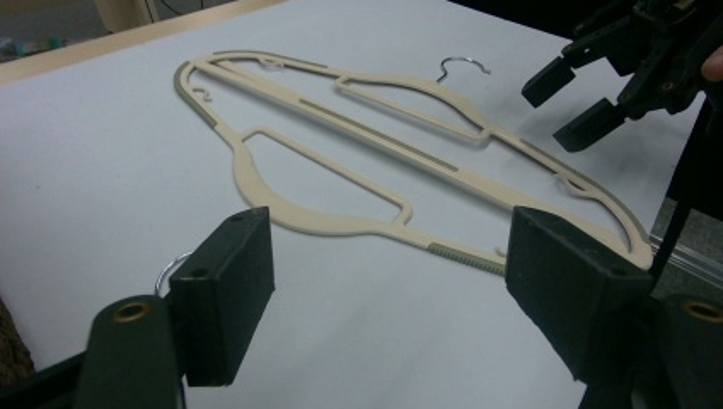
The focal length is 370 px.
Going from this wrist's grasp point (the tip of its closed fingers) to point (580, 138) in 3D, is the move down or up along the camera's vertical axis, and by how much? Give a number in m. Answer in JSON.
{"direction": "up", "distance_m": 0.055}

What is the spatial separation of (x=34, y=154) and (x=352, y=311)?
0.267m

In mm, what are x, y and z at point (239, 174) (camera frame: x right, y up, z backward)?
(-90, 22, -273)

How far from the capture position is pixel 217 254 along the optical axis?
7.5cm

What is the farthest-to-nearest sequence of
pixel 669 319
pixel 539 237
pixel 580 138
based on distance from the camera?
pixel 580 138
pixel 539 237
pixel 669 319

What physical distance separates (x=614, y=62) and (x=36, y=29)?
227.0cm

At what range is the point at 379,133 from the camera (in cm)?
32.0

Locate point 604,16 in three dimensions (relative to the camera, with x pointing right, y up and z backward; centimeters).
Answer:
(19.9, 15.5, -30.0)

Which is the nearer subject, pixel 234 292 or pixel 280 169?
pixel 234 292

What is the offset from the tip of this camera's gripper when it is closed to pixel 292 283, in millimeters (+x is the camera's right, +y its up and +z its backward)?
(-50, -38, -101)

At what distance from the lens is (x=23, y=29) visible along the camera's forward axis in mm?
1642

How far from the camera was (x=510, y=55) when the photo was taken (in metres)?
0.450

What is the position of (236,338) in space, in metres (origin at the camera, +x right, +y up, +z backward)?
(-0.025, -0.027, -0.075)

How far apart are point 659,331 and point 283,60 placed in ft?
1.318

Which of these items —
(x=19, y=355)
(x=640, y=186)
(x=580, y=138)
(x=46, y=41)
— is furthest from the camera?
(x=46, y=41)

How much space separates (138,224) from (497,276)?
9.03 inches

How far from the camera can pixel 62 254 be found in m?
0.217

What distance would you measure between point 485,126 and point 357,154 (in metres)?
0.127

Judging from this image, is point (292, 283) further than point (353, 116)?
No

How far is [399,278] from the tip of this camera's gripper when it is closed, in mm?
116

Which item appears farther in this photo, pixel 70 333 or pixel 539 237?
pixel 70 333

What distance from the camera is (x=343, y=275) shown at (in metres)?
0.221

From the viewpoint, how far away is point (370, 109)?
0.347 meters

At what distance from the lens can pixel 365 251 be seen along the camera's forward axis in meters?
0.235

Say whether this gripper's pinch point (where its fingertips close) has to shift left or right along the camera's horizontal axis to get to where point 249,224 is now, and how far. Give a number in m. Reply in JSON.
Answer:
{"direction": "left", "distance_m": 0.037}

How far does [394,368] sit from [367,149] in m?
0.177

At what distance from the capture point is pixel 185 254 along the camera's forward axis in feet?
0.728
